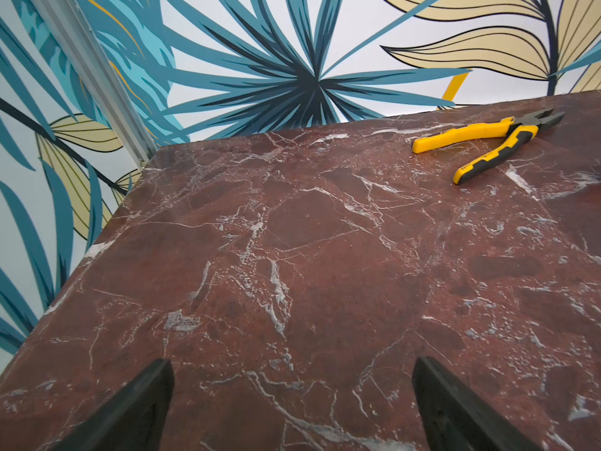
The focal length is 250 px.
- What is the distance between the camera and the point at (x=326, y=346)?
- The point at (x=326, y=346) sits about 182 millimeters away.
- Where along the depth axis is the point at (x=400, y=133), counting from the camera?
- Approximately 350 millimeters.
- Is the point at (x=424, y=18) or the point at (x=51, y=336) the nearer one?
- Closer: the point at (x=51, y=336)
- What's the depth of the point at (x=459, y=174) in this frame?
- Its depth is about 264 millimeters.
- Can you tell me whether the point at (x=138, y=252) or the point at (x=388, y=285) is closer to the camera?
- That's the point at (x=388, y=285).
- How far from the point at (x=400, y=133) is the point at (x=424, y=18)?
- Roughly 139 millimeters in a straight line.
